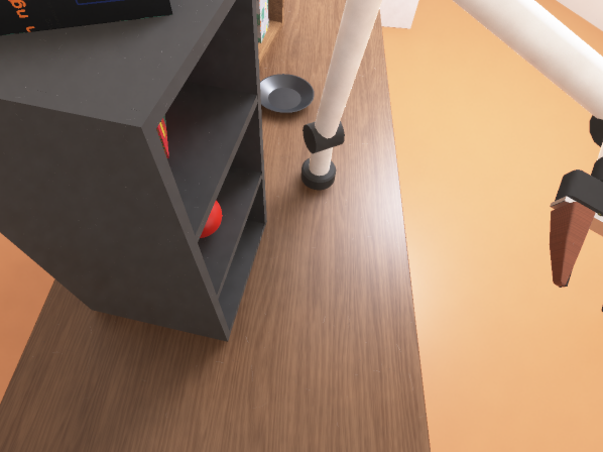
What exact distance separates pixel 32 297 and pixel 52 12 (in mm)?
1595

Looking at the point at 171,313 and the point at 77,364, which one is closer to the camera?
the point at 171,313

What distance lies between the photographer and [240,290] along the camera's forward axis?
2.356ft

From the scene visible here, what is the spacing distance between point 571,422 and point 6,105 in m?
1.828

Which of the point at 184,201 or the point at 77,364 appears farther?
the point at 77,364

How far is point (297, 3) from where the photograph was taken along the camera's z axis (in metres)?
1.309

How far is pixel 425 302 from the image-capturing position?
5.288 ft

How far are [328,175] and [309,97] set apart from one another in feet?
0.950

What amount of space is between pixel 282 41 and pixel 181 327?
92.4 centimetres

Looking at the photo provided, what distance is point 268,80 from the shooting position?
41.29 inches

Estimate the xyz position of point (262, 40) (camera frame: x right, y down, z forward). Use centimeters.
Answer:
(-11.7, -56.0, 115.0)

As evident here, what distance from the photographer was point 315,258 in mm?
778

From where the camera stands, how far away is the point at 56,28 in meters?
0.308

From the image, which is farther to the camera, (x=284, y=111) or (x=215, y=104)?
(x=284, y=111)

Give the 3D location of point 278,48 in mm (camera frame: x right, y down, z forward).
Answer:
(-69, -541, 1161)

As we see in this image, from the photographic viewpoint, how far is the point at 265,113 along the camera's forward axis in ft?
3.293

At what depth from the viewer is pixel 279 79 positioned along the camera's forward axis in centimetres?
105.8
